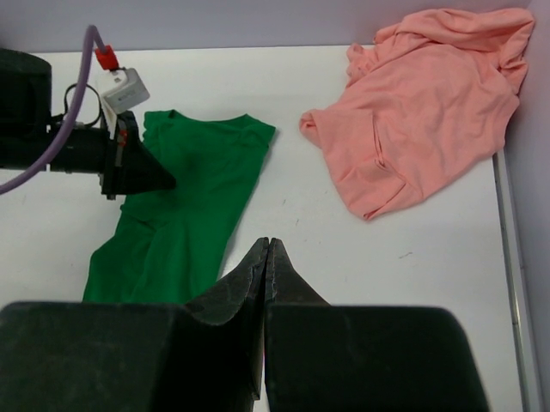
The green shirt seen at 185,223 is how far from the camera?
0.487 m
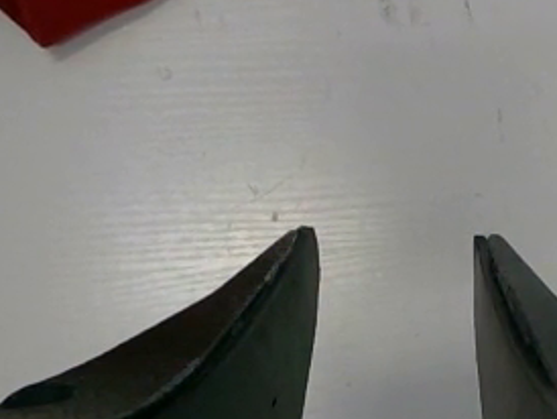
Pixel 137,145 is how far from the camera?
0.365 m
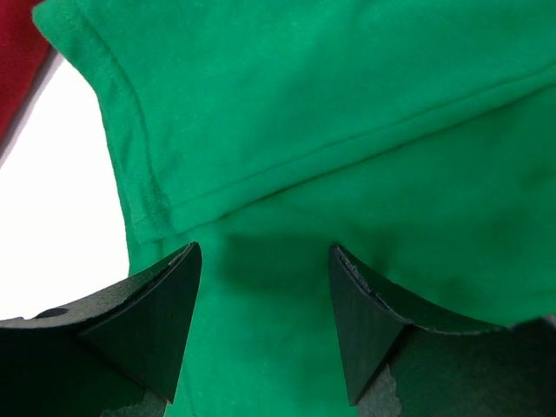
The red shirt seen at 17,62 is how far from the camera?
0.174 m
